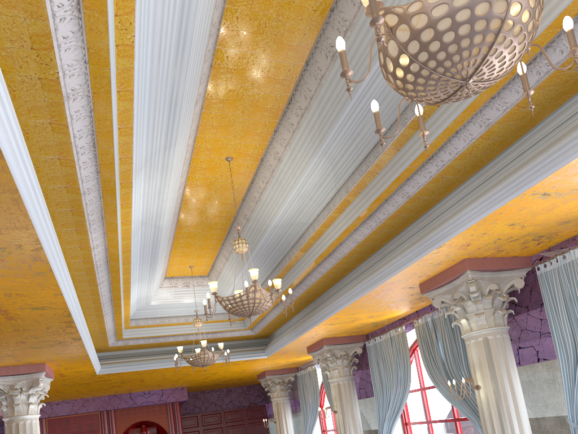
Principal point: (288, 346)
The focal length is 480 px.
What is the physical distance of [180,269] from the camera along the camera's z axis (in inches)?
390

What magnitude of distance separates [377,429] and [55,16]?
9535 mm

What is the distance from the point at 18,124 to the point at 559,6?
3.43m

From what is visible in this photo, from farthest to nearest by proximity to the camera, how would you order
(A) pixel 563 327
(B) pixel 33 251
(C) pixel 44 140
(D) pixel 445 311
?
(D) pixel 445 311 → (A) pixel 563 327 → (B) pixel 33 251 → (C) pixel 44 140

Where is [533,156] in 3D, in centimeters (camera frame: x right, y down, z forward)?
(208, -162, 411)

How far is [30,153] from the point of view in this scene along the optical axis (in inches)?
143

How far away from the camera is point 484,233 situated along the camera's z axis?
17.2 feet

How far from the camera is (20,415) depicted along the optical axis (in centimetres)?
862

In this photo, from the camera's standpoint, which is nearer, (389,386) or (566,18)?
(566,18)

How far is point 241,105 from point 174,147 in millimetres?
901

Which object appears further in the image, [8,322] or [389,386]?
[389,386]

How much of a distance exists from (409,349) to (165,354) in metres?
5.78

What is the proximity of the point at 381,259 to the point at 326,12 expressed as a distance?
3.35 metres

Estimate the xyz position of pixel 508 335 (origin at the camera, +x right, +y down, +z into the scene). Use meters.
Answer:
(2.92, -0.16, 6.43)

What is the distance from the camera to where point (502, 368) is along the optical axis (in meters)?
6.24

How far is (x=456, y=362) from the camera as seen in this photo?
786 centimetres

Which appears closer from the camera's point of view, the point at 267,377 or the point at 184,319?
the point at 184,319

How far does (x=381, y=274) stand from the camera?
656cm

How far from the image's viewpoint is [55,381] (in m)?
10.9

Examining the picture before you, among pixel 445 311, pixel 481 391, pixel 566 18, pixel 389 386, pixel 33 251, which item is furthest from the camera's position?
pixel 389 386

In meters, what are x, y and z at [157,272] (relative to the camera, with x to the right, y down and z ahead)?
(-2.35, -1.33, 8.63)

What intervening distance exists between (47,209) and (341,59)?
101 inches

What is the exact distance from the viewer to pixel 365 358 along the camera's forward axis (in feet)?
36.2
